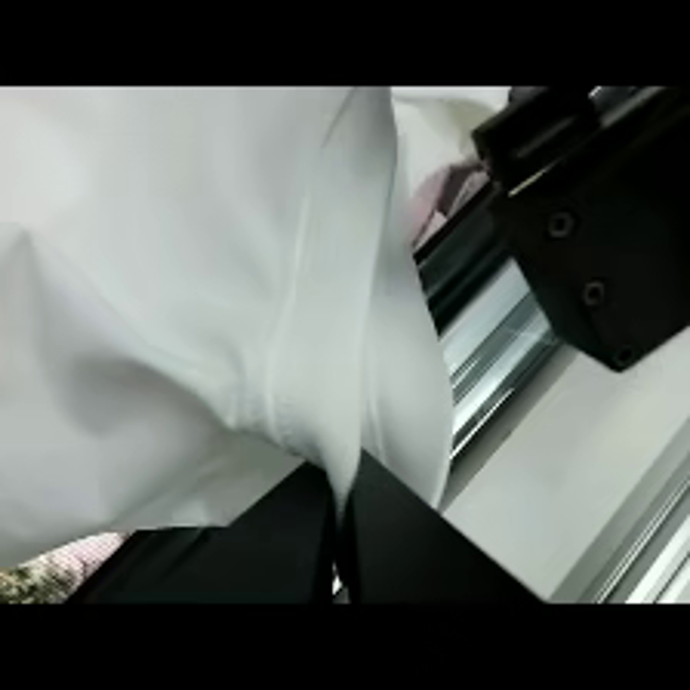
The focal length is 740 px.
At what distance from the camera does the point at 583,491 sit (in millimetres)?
285

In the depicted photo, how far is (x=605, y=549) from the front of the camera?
29.0 cm

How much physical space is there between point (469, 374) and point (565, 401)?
44mm

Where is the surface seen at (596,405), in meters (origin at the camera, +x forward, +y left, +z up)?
(0.286, -0.106, -0.019)

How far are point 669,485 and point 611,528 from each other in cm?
3.3

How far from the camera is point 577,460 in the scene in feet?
0.931

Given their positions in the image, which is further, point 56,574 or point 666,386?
point 666,386

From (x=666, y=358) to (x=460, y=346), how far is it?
98 mm

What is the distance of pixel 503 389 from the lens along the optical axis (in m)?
0.271

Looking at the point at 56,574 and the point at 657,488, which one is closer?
the point at 56,574

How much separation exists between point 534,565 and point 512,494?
2.9 centimetres

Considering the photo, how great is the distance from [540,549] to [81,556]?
0.166 meters

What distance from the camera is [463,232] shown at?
26.2 cm

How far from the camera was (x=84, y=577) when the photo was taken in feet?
0.706

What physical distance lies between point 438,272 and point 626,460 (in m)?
0.112

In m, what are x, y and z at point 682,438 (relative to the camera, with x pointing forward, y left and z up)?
(0.303, -0.148, -0.034)

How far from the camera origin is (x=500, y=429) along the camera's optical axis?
270mm

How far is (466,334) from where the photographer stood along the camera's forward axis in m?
0.264

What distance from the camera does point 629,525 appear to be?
29.4 cm

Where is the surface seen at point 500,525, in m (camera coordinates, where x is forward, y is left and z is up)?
(0.271, -0.066, -0.062)
